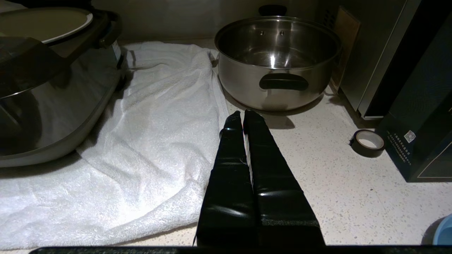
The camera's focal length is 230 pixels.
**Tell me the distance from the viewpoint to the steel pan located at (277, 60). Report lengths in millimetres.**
about 561 mm

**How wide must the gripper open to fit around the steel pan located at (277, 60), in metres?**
about 0.210 m

